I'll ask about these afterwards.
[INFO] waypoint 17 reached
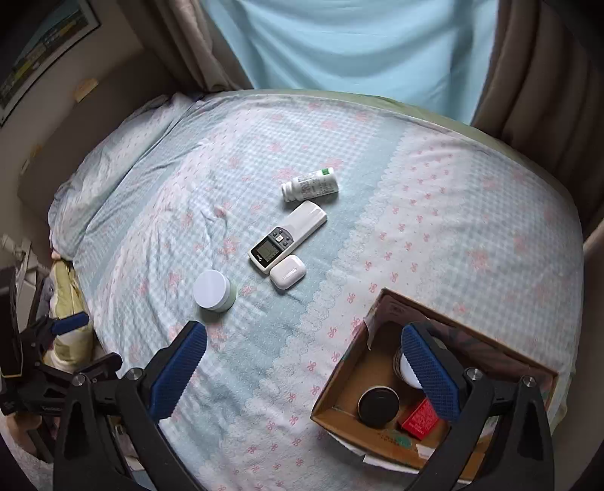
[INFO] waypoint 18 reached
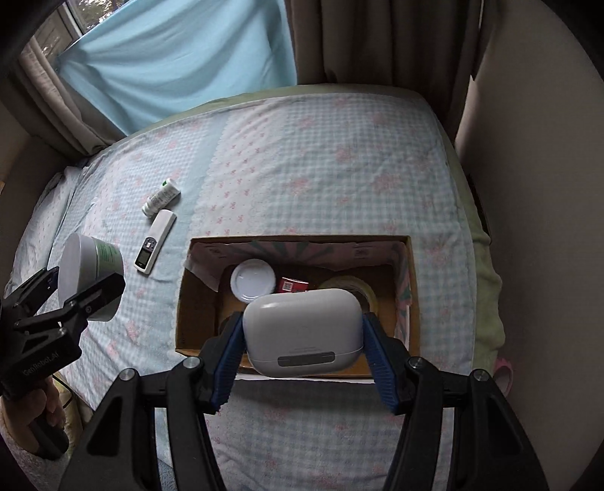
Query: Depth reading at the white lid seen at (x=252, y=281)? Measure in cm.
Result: approximately 33.4cm
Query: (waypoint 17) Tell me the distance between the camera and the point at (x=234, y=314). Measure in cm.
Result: approximately 38.9cm
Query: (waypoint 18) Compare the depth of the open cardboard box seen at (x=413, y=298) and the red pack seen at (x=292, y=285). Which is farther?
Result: the red pack
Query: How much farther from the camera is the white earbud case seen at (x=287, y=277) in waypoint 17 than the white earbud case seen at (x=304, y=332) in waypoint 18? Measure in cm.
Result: 28.5cm
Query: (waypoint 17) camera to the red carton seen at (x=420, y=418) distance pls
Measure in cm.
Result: approximately 22.1cm
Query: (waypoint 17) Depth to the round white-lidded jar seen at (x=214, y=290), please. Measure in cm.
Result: approximately 37.3cm
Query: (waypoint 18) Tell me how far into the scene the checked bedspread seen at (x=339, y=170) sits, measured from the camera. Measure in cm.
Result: approximately 43.6cm
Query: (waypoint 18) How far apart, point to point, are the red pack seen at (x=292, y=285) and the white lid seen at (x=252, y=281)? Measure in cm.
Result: approximately 5.9cm
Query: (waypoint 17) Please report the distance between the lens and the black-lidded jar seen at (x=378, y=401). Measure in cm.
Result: approximately 24.0cm
